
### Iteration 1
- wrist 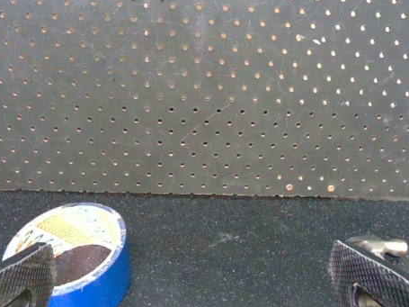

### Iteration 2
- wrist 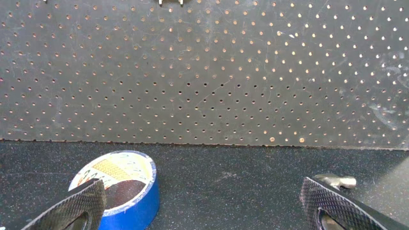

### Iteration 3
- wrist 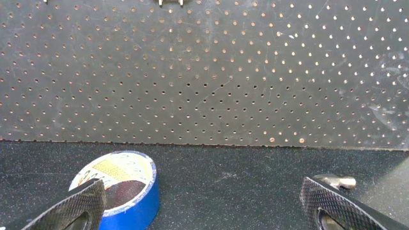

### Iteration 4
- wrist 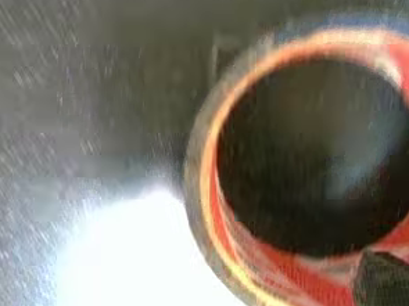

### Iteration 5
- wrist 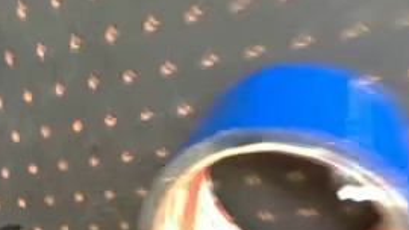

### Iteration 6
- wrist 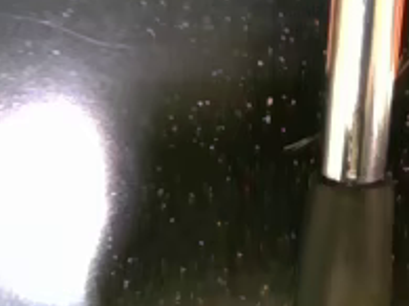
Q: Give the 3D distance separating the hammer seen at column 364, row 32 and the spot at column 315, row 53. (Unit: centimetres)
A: Measured point to point, the hammer seen at column 364, row 32 and the spot at column 315, row 53 are 1.2 cm apart.
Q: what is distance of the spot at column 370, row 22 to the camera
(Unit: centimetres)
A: The spot at column 370, row 22 lies at roughly 9.7 cm from the camera.
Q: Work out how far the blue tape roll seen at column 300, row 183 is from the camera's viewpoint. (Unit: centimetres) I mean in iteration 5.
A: In camera coordinates, the blue tape roll seen at column 300, row 183 has a depth of 19.6 cm.
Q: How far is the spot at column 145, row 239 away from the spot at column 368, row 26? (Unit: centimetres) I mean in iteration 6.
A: Going straight from the spot at column 145, row 239 to the spot at column 368, row 26 covers 5.1 cm.
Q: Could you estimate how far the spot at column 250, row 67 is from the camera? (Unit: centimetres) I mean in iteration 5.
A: The z-distance from the camera to the spot at column 250, row 67 is 18.7 cm.
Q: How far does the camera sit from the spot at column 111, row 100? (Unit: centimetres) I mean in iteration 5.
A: Seen from the camera, the spot at column 111, row 100 lies at a depth of 21.9 cm.
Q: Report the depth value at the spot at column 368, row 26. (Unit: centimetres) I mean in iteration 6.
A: From where the picture was taken, the spot at column 368, row 26 is about 9.7 cm away.
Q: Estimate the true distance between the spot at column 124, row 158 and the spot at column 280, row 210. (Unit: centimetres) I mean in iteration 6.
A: Taking depth into account, the spot at column 124, row 158 and the spot at column 280, row 210 are 2.7 cm apart.
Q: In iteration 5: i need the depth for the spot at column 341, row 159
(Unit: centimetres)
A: The spot at column 341, row 159 appears at a camera distance of 13.1 cm.
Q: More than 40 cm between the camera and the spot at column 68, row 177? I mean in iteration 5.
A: No.
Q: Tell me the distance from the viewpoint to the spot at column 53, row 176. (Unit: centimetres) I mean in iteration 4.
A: Measured from the camera, the spot at column 53, row 176 is 19.2 cm away.
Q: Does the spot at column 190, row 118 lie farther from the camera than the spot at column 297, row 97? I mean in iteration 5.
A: Yes.
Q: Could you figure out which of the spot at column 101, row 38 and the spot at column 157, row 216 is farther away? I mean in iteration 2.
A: Comparing the spot at column 101, row 38 with the spot at column 157, row 216, the object at greater depth is the spot at column 101, row 38.
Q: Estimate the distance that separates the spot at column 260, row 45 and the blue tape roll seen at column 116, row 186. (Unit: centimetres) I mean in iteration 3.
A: Measured in 3D, the distance from the spot at column 260, row 45 to the blue tape roll seen at column 116, row 186 is 27.8 cm.
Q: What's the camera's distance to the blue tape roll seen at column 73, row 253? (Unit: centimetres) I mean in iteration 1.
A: Seen from the camera, the blue tape roll seen at column 73, row 253 lies at a depth of 27.2 cm.
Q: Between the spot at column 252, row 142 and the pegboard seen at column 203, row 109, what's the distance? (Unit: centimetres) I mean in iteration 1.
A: The distance of the spot at column 252, row 142 from the pegboard seen at column 203, row 109 is about 6.7 cm.
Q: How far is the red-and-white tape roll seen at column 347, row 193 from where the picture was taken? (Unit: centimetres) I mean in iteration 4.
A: Looking through the camera, the red-and-white tape roll seen at column 347, row 193 is about 18.0 cm away.
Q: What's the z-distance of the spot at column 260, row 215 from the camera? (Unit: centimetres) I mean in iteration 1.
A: Along the camera's viewing axis, the spot at column 260, row 215 is 33.3 cm out.
